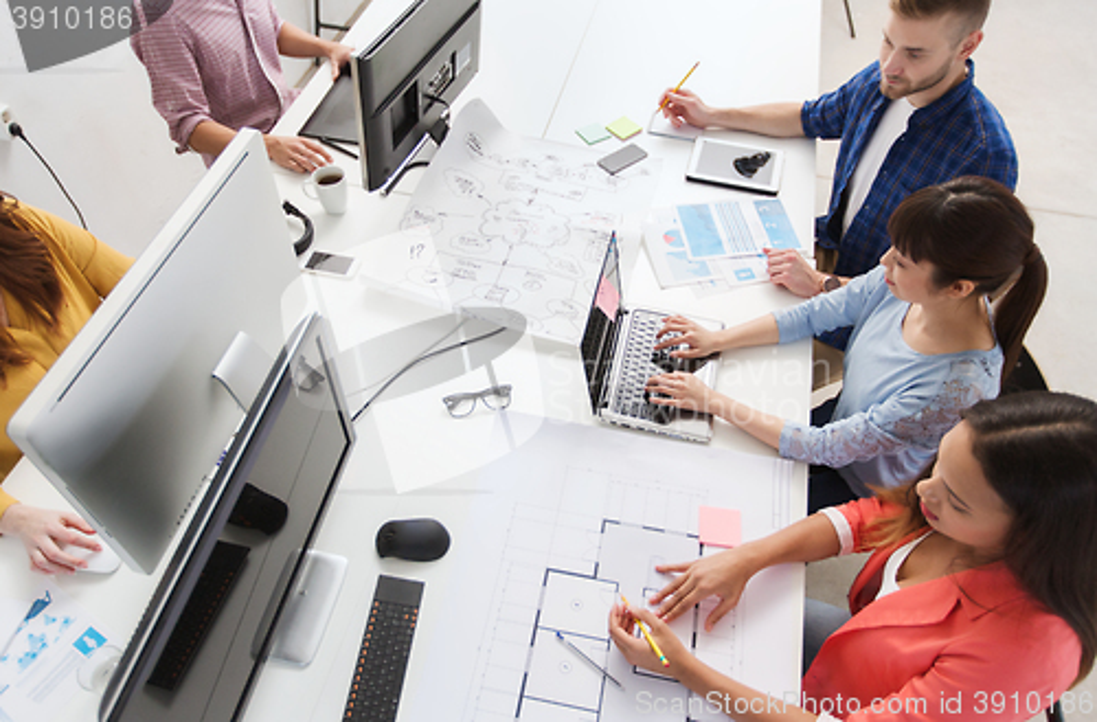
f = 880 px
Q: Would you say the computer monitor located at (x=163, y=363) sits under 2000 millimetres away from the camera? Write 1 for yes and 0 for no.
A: 1
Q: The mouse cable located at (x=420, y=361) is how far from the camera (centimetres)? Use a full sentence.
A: The mouse cable located at (x=420, y=361) sits 139.8 centimetres from the camera.
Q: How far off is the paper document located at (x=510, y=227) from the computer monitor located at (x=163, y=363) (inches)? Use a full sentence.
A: The distance from the computer monitor located at (x=163, y=363) to the paper document located at (x=510, y=227) is 28.6 inches.
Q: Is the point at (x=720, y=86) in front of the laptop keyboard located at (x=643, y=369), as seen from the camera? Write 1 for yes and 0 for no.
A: 0
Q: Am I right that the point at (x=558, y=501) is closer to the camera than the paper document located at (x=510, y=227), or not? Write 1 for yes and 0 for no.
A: 1
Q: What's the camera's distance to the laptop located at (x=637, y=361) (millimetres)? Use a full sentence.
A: From the viewpoint of this photo, the laptop located at (x=637, y=361) is 1394 millimetres away.
